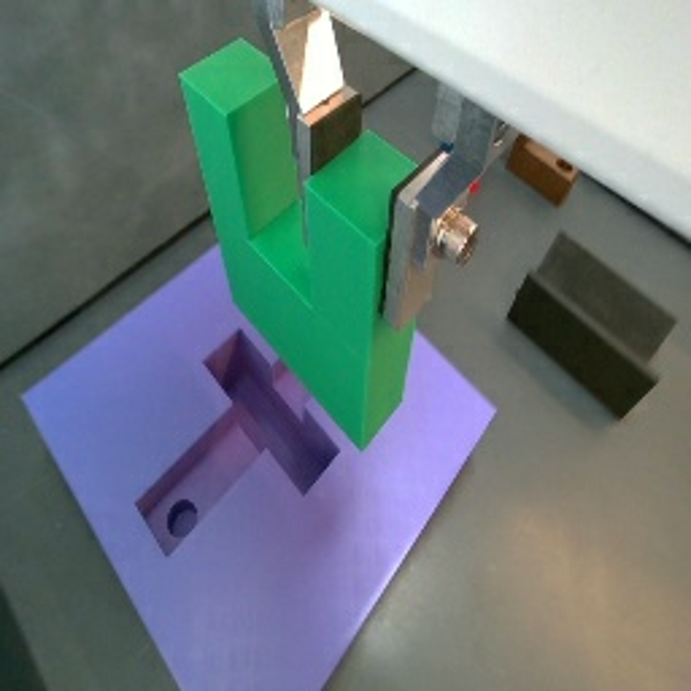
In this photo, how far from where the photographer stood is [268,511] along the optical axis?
255 millimetres

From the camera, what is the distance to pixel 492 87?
0.223ft

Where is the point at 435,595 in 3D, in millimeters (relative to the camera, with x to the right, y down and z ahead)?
(69, 129, 293)

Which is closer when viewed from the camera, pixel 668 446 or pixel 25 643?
pixel 25 643

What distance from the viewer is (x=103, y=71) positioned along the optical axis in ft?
1.20

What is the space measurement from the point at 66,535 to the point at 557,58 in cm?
34.2

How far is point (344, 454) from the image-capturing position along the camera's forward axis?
0.906 feet

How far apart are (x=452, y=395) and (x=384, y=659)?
0.14 metres

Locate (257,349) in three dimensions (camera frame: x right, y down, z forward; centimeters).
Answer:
(-5.7, 0.1, 30.6)

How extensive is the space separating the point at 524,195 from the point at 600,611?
34.3 cm

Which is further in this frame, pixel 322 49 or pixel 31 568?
pixel 31 568

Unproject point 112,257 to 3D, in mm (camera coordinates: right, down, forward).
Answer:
(-204, -62, 380)

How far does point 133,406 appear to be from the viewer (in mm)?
277

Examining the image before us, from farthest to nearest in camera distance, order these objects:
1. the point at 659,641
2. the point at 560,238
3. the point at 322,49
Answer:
the point at 560,238 > the point at 659,641 > the point at 322,49

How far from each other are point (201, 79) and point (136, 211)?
0.26 meters

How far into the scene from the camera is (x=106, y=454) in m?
0.26

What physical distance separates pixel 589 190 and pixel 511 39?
544mm

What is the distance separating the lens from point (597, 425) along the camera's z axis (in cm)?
36.6

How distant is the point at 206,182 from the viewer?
0.629 ft

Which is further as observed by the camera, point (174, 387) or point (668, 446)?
point (668, 446)

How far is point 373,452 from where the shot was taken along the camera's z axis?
0.28 m

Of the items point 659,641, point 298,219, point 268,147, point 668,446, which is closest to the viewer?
point 268,147

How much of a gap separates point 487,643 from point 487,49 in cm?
29.4
